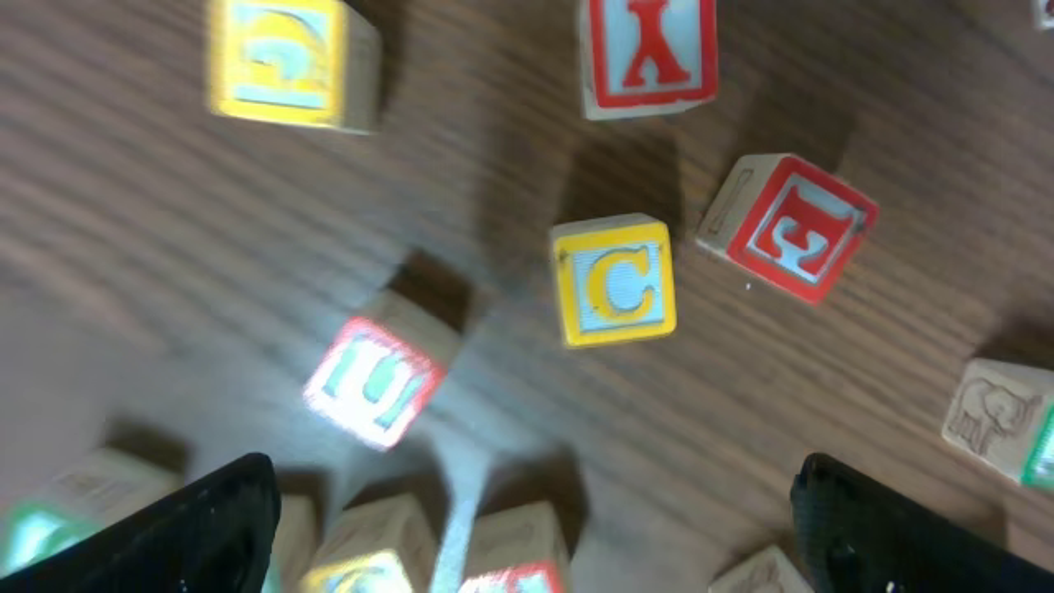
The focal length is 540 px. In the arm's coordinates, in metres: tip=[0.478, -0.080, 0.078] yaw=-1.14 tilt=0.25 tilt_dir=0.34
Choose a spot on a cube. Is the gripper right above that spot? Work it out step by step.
Cube: pixel (788, 221)
Going straight down, the gripper lands at: (522, 347)
Offset right in the image ≈ 0.067 m
Offset up in the image ≈ 0.044 m
Image right, in the arm's axes = (cos(yaw), sin(yaw)) = (cos(-1.14), sin(-1.14)) = (0.418, -0.909)
Image up, in the arm's axes = (-sin(yaw), cos(yaw)) = (0.909, 0.418)
Move = offset right × image right + offset up × image up = 0.067 × (0.418, -0.909) + 0.044 × (0.909, 0.418) = (0.068, -0.043) m
Target = tip + move = (0.478, -0.080) + (0.068, -0.043) = (0.546, -0.123) m
Distance to move = √(0.068² + (-0.043)²) = 0.080 m
Lined up (within 0.02 m)? 0.080 ≥ 0.02, so no
